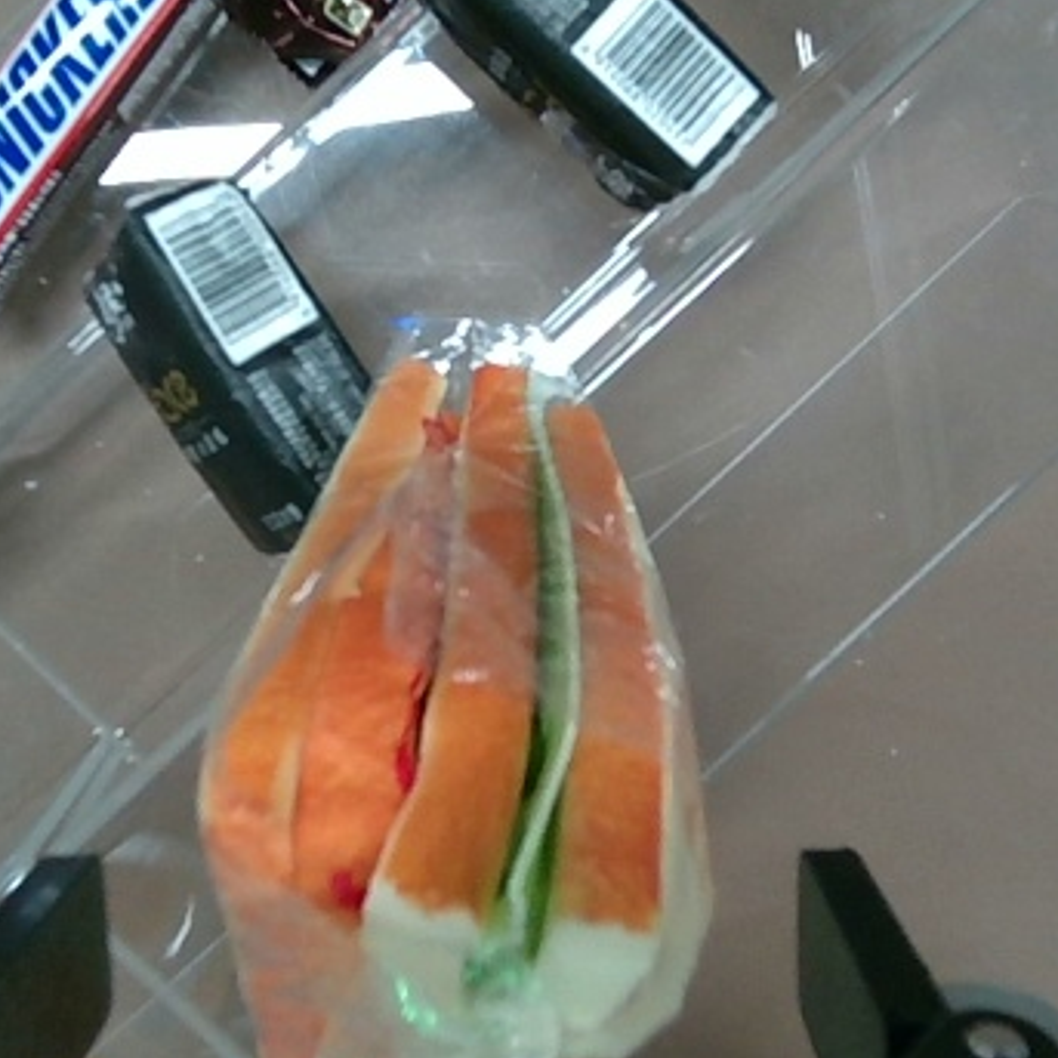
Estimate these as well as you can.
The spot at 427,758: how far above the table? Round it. Its height is 10 in.
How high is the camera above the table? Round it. It's 14 in up.
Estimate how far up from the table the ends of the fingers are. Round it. I'd estimate 9 in.
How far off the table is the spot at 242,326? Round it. It's 5 in up.
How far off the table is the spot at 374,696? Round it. It's 9 in up.
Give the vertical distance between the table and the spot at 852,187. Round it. Its height is 0 in.
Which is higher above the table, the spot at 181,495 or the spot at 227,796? It's the spot at 227,796.
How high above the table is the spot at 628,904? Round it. Its height is 10 in.
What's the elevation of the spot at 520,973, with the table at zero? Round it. It's 10 in up.
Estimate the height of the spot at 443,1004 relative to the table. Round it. It's 9 in up.
